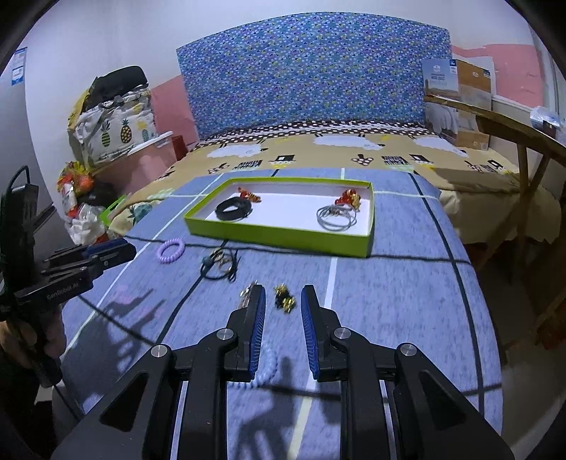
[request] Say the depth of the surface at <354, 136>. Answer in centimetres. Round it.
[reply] roughly 101 centimetres
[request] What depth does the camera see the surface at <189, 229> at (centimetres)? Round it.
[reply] roughly 34 centimetres
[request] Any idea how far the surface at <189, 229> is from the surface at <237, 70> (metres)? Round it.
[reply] roughly 1.38 metres
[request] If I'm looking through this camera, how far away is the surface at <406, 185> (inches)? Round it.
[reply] roughly 15 inches
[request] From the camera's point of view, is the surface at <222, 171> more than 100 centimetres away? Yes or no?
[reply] no
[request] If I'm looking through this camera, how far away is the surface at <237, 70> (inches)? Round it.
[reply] roughly 45 inches
